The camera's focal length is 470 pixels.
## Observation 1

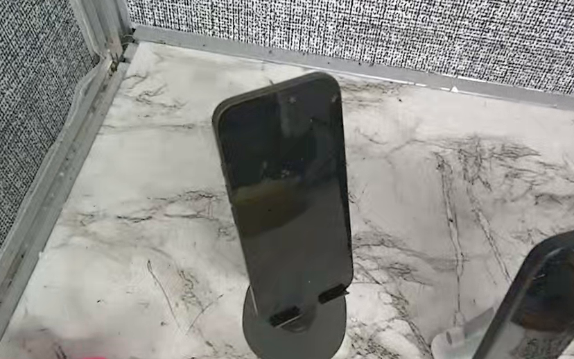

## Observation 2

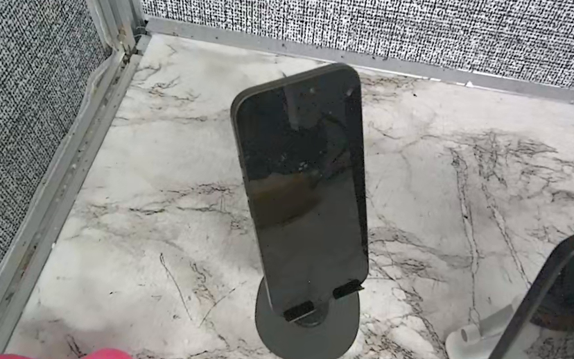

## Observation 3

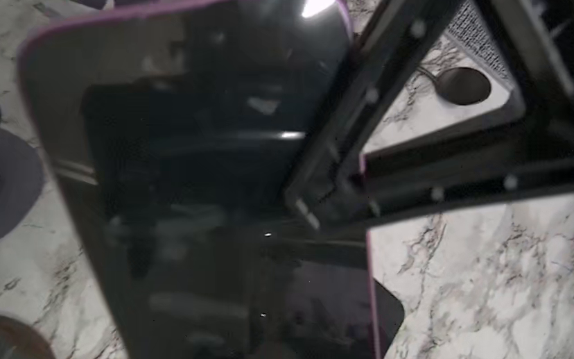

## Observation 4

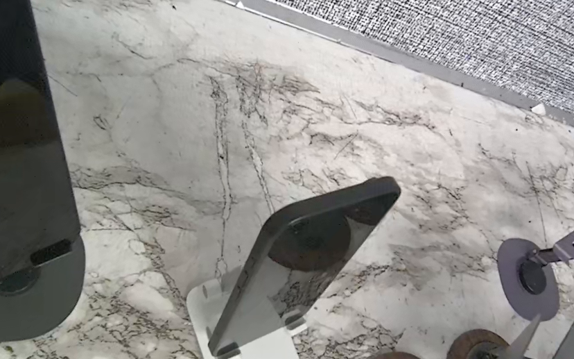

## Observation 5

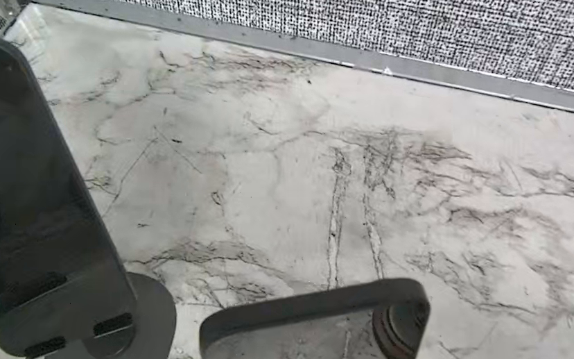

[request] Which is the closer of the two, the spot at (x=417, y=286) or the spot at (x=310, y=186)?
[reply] the spot at (x=417, y=286)
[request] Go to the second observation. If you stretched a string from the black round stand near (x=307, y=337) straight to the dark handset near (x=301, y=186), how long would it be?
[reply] roughly 14.2 centimeters
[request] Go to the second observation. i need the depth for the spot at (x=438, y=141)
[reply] roughly 45.7 centimeters
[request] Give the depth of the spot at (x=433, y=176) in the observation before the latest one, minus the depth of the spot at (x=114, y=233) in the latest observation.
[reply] 12.8 centimeters
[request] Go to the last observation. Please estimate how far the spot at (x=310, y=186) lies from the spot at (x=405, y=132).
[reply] roughly 9.1 centimeters
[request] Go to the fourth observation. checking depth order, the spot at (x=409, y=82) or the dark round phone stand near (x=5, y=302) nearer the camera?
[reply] the dark round phone stand near (x=5, y=302)
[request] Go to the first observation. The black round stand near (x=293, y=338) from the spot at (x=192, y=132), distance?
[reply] roughly 21.4 centimeters
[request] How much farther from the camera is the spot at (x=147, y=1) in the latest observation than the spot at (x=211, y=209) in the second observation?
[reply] 8.2 centimeters
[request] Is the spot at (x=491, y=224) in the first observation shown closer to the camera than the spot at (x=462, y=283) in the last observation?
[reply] no
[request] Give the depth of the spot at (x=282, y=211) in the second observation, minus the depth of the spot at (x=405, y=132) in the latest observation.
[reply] -11.7 centimeters
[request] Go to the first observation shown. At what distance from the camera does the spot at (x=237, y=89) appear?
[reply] roughly 49.7 centimeters
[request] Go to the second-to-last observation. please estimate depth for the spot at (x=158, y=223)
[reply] roughly 34.2 centimeters
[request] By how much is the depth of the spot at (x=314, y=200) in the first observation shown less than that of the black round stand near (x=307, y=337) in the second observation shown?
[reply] 7.4 centimeters
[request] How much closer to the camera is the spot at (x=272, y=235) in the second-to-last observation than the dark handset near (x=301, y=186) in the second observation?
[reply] 8.2 centimeters
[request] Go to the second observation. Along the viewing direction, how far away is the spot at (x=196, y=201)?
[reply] roughly 41.5 centimeters
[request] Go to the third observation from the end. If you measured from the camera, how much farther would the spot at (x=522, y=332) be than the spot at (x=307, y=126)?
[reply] roughly 27.9 centimeters
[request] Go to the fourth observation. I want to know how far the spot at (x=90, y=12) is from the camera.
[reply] roughly 39.0 centimeters
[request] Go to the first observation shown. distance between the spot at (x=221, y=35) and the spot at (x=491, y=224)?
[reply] roughly 36.0 centimeters
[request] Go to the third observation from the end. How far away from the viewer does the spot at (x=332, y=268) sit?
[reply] roughly 12.2 centimeters
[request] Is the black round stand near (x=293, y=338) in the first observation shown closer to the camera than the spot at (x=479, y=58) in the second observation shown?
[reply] yes
